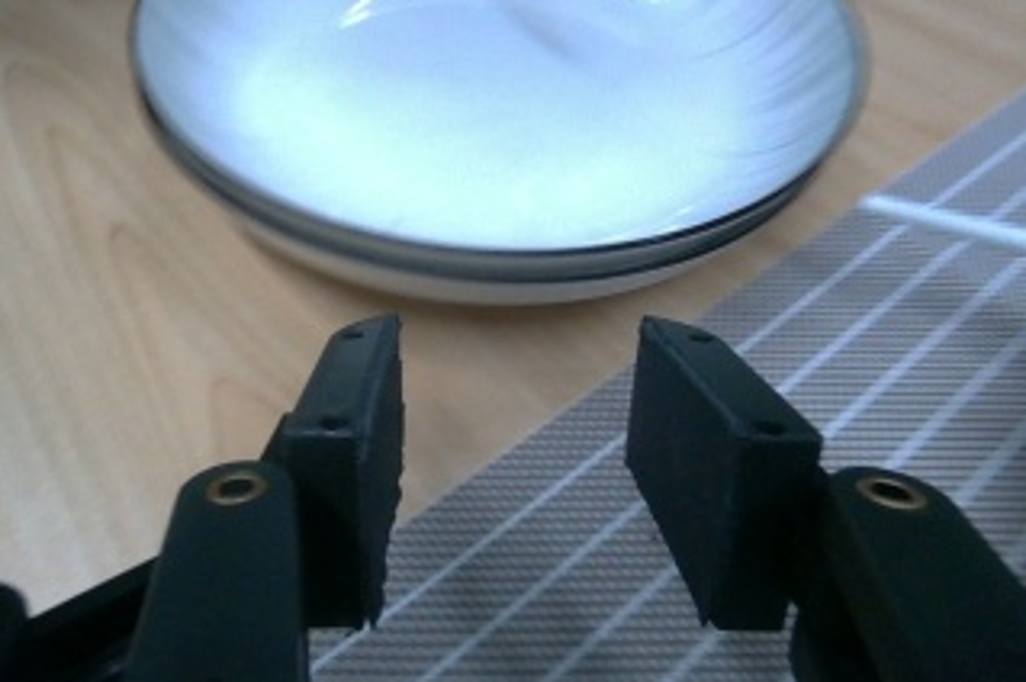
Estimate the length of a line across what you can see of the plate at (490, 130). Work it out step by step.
Real span ≈ 14.3 cm
Edge pixels: (162, 130), (844, 130)
Span in pixels = 844 - 162 = 682 px
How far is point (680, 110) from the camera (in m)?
0.19
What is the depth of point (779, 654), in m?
0.12
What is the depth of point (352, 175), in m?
0.18
